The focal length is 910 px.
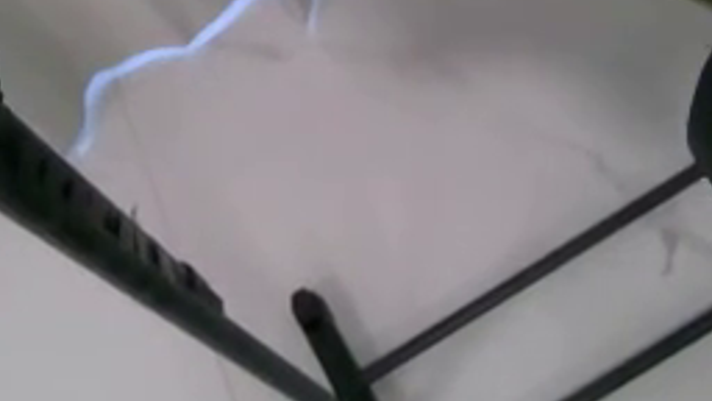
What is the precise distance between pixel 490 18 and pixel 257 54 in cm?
34.3

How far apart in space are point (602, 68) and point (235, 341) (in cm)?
70.2

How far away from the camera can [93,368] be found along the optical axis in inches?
46.91

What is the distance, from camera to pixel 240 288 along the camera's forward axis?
3.877 ft

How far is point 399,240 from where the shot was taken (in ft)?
3.771

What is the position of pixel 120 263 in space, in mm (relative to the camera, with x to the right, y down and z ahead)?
(-133, 35, 507)

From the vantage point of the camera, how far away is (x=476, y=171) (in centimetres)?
115.9

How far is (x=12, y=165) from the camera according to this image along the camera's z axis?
406 mm

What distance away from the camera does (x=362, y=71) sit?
1.267 meters

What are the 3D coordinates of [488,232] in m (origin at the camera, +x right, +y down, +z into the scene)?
(0.156, 0.037, 1.124)

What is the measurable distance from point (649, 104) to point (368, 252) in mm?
388

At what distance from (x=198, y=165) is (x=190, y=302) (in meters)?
0.709

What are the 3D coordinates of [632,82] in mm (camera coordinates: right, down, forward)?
(340, -149, 1153)

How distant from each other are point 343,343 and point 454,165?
0.875 ft

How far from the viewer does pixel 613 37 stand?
1.183 meters

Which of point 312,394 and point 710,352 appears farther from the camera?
point 710,352

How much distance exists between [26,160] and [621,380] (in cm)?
76.5

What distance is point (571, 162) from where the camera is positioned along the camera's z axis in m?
1.130

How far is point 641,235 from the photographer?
42.15 inches
